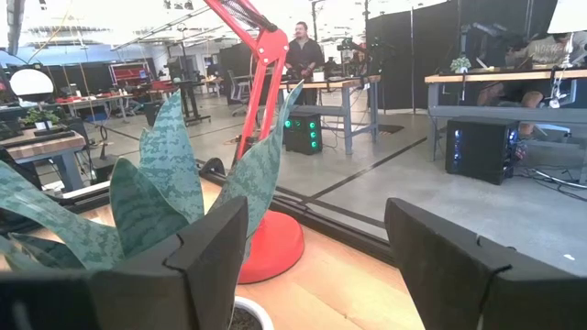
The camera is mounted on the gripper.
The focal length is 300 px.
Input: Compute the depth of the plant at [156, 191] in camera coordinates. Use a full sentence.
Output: The estimated depth of the plant at [156, 191] from the camera is 145mm.
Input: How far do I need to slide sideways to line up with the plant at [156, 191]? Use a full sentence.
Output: The horizontal offset in the image from the tool tip to the plant at [156, 191] is 77mm to the left.
